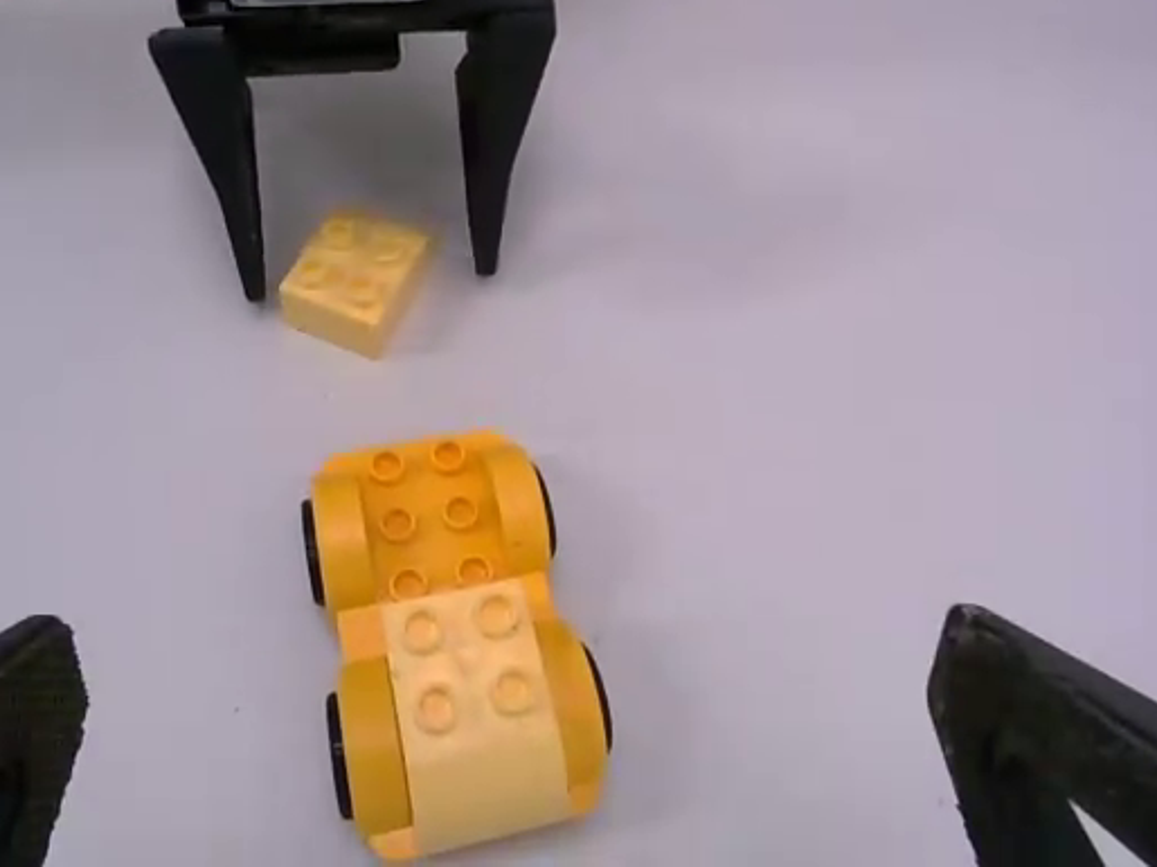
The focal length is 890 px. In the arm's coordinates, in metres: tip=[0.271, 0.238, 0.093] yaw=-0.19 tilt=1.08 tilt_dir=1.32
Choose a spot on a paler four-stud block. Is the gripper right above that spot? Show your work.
Paler four-stud block: at (476, 766)
Where the gripper would land: (457, 803)
Error right in the image ≈ 0.004 m
Error up in the image ≈ 0.006 m
Image right, in the arm's axes = (cos(yaw), sin(yaw)) = (cos(-0.19), sin(-0.19)) = (0.982, -0.189)
Image up, in the arm's axes = (-sin(yaw), cos(yaw)) = (0.189, 0.982)
Move = error right * image right + error up * image up = 0.004 * (0.982, -0.189) + 0.006 * (0.189, 0.982) = (0.005, 0.005) m
Goal = tip + move = (0.271, 0.238) + (0.005, 0.005) = (0.276, 0.243) m
Length of the move = sqrt(0.005^2 + 0.005^2) = 0.007 m
Lined up (within 0.02 m)? 0.007 < 0.02, so yes
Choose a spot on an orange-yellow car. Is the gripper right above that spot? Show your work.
Orange-yellow car: at (435, 521)
Where the gripper would land: (457, 803)
Error right in the image ≈ -0.006 m
Error up in the image ≈ 0.065 m
Image right, in the arm's axes = (cos(yaw), sin(yaw)) = (cos(-0.19), sin(-0.19)) = (0.982, -0.189)
Image up, in the arm's axes = (-sin(yaw), cos(yaw)) = (0.189, 0.982)
Move = error right * image right + error up * image up = -0.006 * (0.982, -0.189) + 0.065 * (0.189, 0.982) = (0.006, 0.065) m
Goal = tip + move = (0.271, 0.238) + (0.006, 0.065) = (0.277, 0.303) m
Length of the move = sqrt(0.006^2 + 0.065^2) = 0.065 m
Lined up (within 0.02 m)? 0.065 >= 0.02, so no
